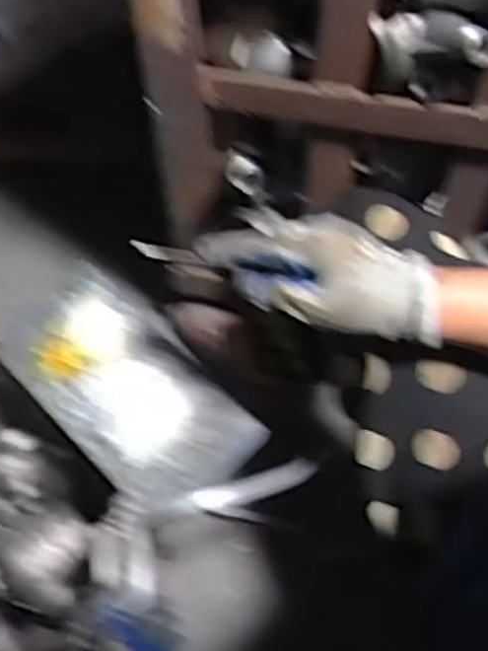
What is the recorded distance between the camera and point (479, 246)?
814 millimetres

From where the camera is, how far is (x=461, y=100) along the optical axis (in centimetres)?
60.7

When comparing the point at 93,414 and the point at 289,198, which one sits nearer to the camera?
the point at 93,414

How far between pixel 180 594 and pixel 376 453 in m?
0.394

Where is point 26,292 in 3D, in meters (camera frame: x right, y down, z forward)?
(-0.296, -0.046, 1.081)

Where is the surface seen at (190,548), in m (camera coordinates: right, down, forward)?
(-0.058, 0.245, 0.882)

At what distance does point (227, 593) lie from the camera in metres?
0.884

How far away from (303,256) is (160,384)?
0.804 feet

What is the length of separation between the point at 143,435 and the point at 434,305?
0.294m

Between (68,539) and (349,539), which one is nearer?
(68,539)

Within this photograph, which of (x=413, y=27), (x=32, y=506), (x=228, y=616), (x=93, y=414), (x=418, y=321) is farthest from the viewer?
(x=228, y=616)

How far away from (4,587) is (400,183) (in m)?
0.545

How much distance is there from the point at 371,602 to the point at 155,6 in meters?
0.658

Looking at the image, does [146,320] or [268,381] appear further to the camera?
[268,381]

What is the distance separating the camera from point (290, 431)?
2.958 feet

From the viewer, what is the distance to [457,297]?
502mm

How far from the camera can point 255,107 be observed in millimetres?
655

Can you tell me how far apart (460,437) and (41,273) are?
720 mm

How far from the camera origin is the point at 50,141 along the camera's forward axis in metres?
1.029

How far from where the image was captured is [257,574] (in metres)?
0.890

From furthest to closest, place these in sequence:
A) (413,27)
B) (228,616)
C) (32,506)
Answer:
(228,616)
(32,506)
(413,27)

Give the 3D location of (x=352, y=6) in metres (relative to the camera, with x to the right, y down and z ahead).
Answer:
(0.080, -0.236, 0.564)

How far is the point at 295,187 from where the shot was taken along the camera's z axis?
0.818 m
